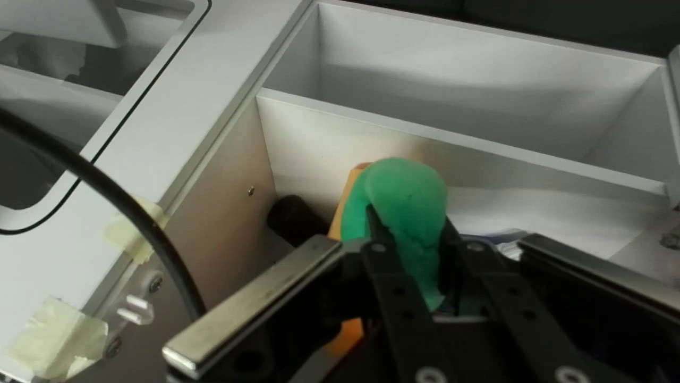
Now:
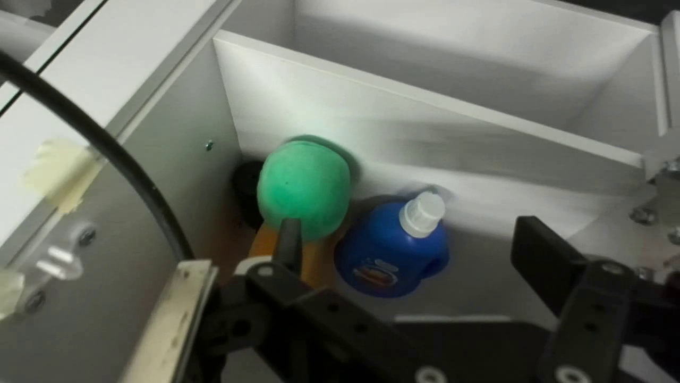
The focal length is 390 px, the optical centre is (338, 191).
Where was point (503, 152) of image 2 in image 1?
[530, 185]
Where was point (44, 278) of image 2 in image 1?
[121, 325]
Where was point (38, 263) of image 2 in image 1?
[118, 310]
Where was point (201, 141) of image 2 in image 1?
[244, 187]
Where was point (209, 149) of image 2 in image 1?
[251, 194]
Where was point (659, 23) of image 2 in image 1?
[666, 57]
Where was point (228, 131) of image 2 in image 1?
[265, 176]
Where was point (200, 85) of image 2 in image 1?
[244, 138]
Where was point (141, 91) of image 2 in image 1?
[197, 149]
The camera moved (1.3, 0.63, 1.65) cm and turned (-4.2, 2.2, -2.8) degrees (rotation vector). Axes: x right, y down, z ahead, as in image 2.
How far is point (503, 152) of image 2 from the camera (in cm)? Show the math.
In image 1: (530, 185)
Lens distortion: small
Without the rotation = (530, 185) rotated by (4.2, -2.2, 2.8) degrees = (513, 166)
Disparity in y = 166 − 152 = 14 px
Pixels from centre = 166 − 191 = -25 px
Depth = (focal length × move down − pixels from centre × move ahead) ÷ disparity = (390 × 0.63 − (-25) × 1.65) ÷ 14 = (245.7 − (-41.25)) ÷ 14 = 286.95 ÷ 14 = 20.5 cm
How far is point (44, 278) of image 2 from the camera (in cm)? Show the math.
In image 1: (121, 325)
Lens distortion: small
Without the rotation = (121, 325) rotated by (4.2, -2.2, 2.8) degrees = (100, 285)
Disparity in x = 100 − 44 = 56 px
Pixels from centre = 100 − 338 = -238 px
Depth = (focal length × move right − pixels from centre × move ahead) ÷ disparity = (390 × 1.3 − (-238) × 1.65) ÷ 56 = (507 − (-392.7)) ÷ 56 = 899.7 ÷ 56 = 16.1 cm
